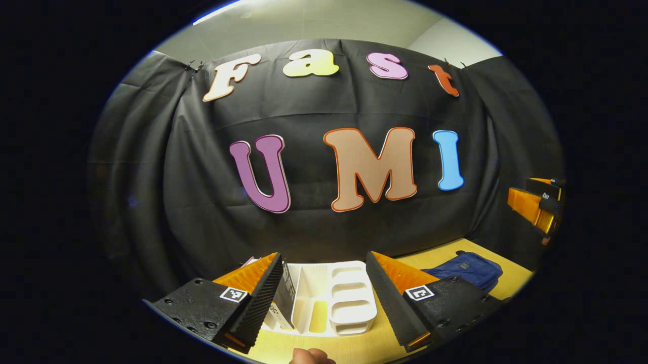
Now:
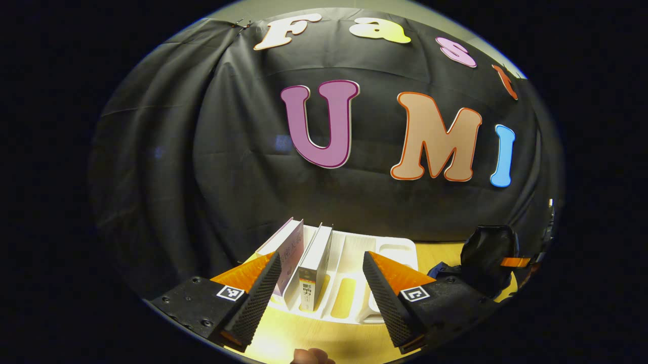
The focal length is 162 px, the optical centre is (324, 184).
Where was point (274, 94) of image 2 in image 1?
[224, 149]
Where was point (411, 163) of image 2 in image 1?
[349, 195]
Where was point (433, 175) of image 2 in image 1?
[374, 200]
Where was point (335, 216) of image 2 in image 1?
[296, 250]
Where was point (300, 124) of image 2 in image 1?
[249, 177]
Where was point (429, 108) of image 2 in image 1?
[355, 140]
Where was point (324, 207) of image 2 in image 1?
[285, 244]
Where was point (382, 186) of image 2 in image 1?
[330, 219]
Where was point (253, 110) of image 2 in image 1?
[209, 166]
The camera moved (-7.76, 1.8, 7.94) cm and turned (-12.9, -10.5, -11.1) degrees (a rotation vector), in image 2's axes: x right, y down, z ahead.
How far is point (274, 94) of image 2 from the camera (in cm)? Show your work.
Same point in image 1: (224, 149)
Lens distortion: too large to triangulate
Depth by eye ≈ 50.6 cm
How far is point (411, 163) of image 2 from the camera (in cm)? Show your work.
Same point in image 1: (349, 195)
Lens distortion: too large to triangulate
Depth by eye ≈ 42.8 cm
